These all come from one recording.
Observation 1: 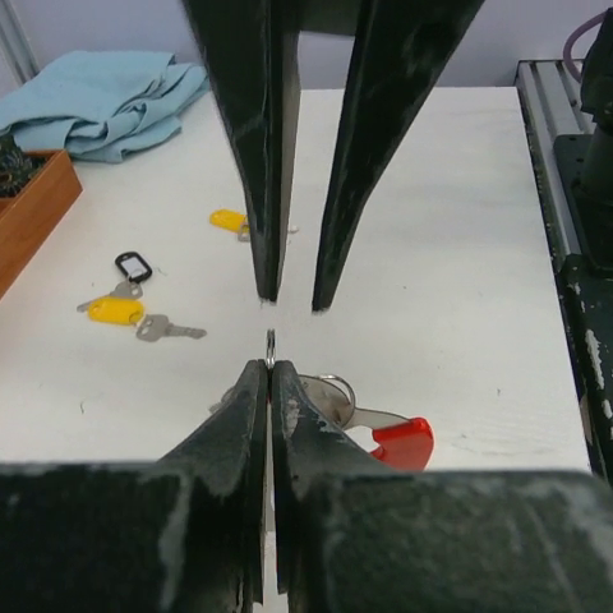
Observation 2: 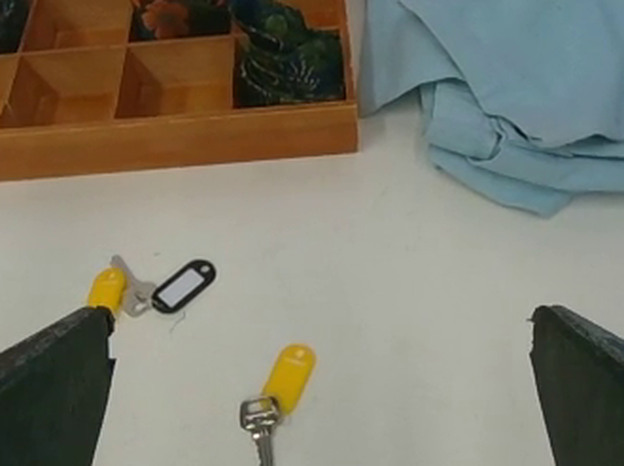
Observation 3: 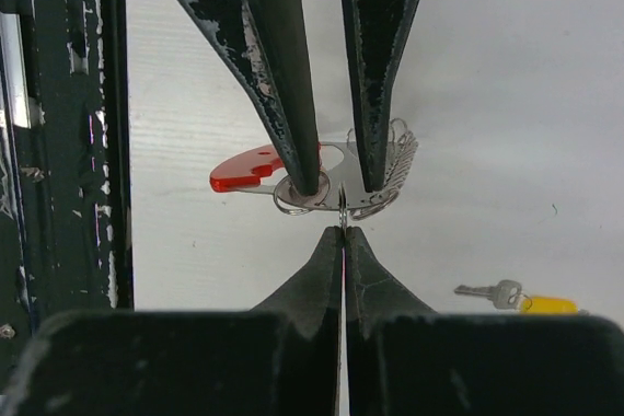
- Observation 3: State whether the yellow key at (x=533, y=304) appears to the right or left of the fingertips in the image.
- right
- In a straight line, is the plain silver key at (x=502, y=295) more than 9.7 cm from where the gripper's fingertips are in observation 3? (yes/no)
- yes
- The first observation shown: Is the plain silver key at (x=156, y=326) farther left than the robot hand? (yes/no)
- yes
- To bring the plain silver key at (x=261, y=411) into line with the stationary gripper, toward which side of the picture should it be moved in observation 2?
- right
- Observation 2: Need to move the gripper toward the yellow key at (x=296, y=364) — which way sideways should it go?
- left
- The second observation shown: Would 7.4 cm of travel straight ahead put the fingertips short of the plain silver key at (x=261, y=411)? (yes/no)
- yes
